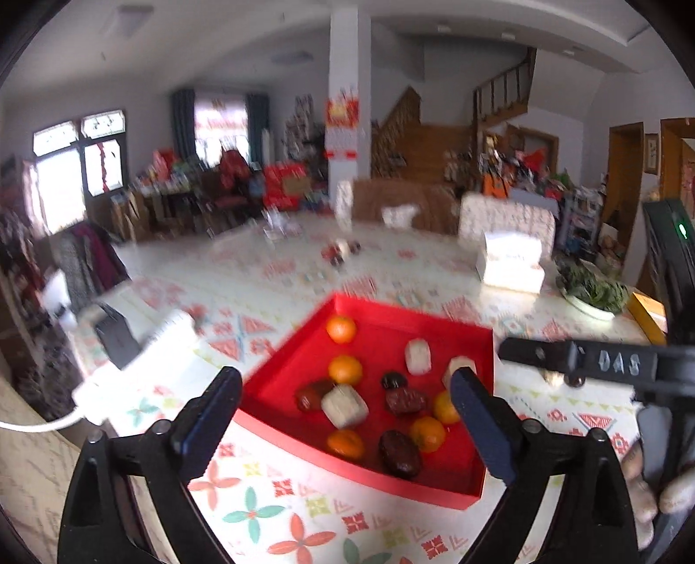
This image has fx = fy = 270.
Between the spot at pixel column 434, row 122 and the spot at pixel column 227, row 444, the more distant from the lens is the spot at pixel column 434, row 122.
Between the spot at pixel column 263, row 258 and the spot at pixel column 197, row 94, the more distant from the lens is the spot at pixel column 197, row 94.
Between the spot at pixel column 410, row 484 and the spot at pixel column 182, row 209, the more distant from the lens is the spot at pixel column 182, row 209.
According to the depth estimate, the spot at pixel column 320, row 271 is 54.4 cm from the camera.
